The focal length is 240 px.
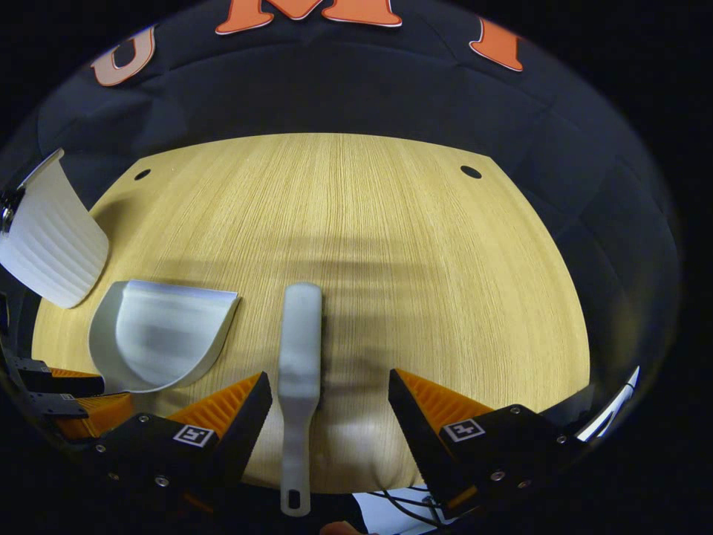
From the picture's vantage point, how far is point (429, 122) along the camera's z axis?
46.0cm

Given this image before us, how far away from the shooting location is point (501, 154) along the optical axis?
0.527 metres

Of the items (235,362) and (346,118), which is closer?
(235,362)

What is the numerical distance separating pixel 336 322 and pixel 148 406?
25.0 cm

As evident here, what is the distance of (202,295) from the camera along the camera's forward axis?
22.6cm

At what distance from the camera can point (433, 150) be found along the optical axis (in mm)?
491

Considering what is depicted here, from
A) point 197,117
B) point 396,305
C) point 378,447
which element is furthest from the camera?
point 197,117

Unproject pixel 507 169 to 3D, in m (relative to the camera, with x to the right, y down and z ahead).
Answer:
(0.486, -0.344, 0.570)

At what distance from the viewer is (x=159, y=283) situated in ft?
0.731

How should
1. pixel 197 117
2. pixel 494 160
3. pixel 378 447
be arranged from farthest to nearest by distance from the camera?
pixel 494 160 > pixel 197 117 > pixel 378 447

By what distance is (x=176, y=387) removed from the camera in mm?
157

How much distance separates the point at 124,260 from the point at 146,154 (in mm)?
472

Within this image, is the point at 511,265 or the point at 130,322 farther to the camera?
the point at 511,265

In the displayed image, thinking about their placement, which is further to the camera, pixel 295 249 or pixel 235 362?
pixel 295 249

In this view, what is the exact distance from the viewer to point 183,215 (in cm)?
29.1

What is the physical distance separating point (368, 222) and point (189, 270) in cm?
24.6

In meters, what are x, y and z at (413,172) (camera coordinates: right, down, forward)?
(0.114, -0.204, 0.412)

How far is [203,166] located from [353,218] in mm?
352

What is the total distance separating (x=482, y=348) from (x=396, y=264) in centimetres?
15.6

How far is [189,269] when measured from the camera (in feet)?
0.793

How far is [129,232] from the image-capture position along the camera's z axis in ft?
0.858

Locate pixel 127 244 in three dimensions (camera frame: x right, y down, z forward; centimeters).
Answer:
(-36.5, -4.7, 24.7)

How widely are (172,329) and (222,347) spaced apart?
71 millimetres
